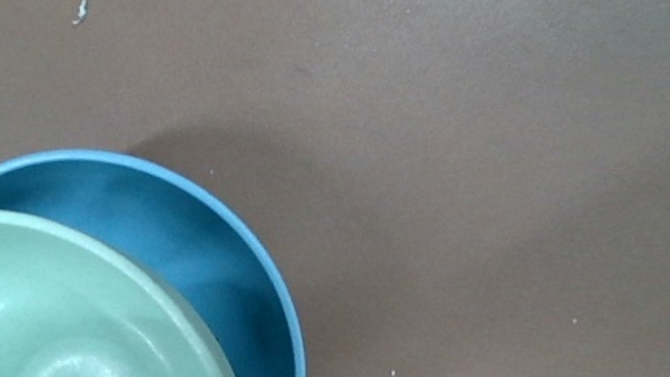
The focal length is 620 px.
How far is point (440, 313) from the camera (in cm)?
22.8
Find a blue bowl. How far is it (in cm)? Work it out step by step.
Pixel: (123, 200)
Edges: (9, 161), (304, 358)
Apparent size = √((304 - 9)² + (358 - 161)²) = 355 px
Physical size ≈ 10.9 cm
Distance = focal length · physical size / apparent size = 620 · 10.9 / 355 = 19.0 cm
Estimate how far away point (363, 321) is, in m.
0.23
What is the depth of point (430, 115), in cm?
22.2
